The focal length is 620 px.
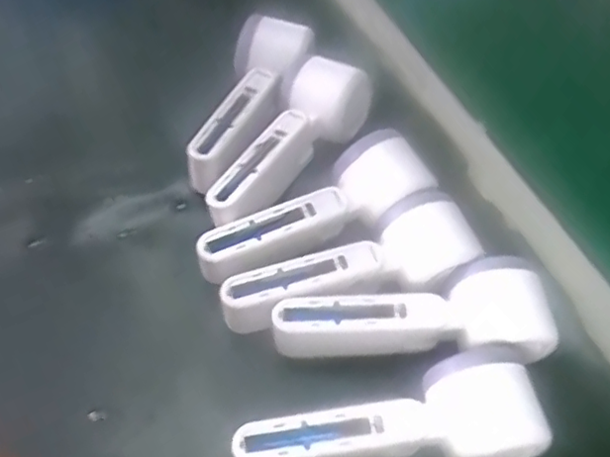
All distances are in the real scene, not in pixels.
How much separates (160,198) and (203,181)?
43 mm

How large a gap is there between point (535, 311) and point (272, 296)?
153 millimetres

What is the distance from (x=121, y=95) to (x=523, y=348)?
0.602 meters

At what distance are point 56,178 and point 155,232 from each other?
8.6 cm

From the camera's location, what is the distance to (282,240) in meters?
0.393

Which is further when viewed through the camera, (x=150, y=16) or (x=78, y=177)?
(x=150, y=16)

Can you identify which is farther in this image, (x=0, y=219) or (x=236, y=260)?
(x=0, y=219)

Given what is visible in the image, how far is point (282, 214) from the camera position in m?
0.398

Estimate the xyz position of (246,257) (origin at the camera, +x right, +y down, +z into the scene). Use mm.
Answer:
(-37, 18, 388)

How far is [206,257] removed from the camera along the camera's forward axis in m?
0.383

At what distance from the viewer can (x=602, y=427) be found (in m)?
0.364

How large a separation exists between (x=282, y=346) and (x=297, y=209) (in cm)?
8.8

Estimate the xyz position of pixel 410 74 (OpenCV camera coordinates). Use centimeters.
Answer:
(8.7, -12.6, 51.0)

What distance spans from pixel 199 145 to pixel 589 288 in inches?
11.22

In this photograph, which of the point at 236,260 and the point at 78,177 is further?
the point at 78,177

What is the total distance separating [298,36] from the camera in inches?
18.62

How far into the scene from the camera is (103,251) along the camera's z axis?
16.80 inches

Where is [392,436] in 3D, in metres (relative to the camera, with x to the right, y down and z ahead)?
(0.046, 0.109, 0.324)

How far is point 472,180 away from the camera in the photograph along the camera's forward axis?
47.6 cm

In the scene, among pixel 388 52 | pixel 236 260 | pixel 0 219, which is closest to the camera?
pixel 236 260

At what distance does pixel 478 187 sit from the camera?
472mm

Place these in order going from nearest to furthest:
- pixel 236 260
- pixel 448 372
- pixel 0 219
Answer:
pixel 448 372 → pixel 236 260 → pixel 0 219

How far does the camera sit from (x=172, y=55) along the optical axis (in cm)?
78.1
